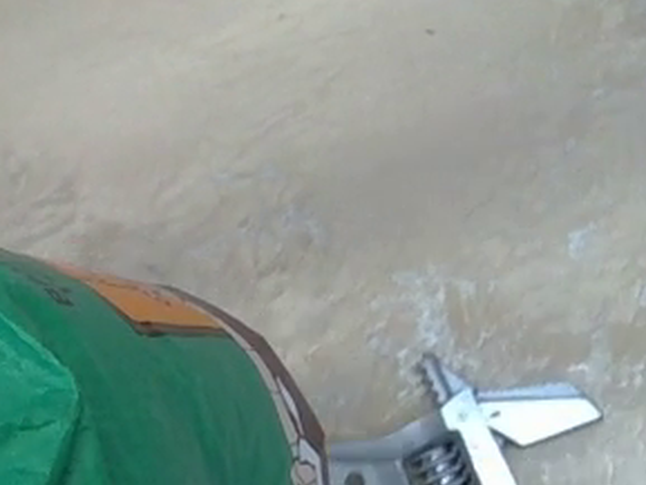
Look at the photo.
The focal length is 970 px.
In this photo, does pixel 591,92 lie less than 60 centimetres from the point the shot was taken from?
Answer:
yes
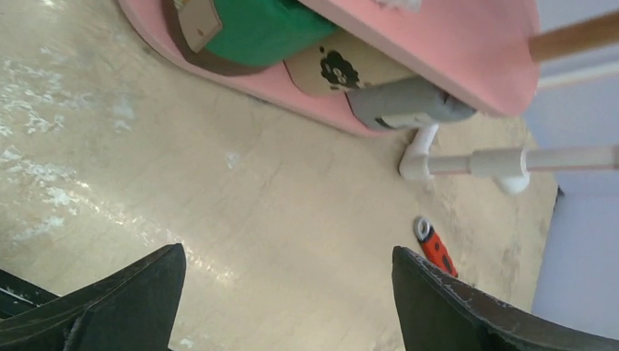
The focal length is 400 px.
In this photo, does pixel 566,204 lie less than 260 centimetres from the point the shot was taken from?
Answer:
yes
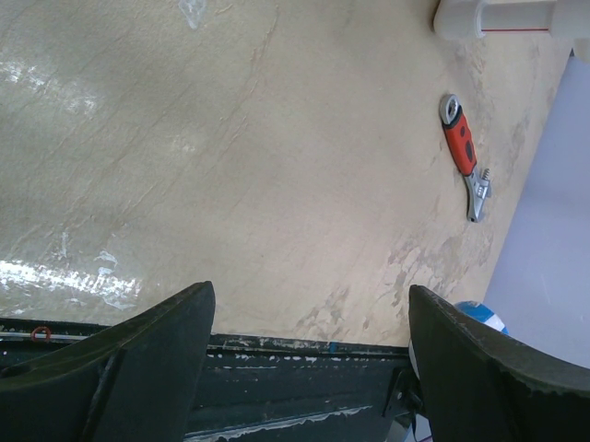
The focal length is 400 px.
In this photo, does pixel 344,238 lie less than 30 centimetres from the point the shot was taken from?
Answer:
no
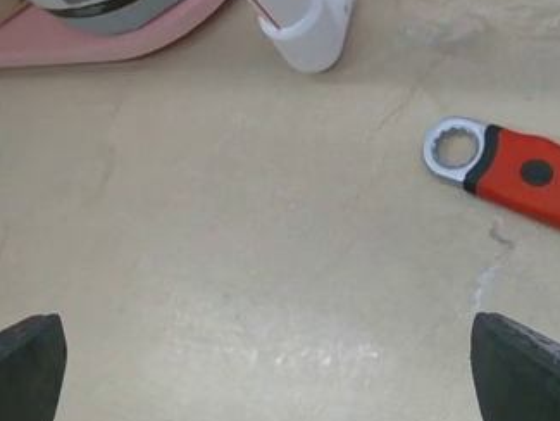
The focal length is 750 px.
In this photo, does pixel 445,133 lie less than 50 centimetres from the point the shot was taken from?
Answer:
yes
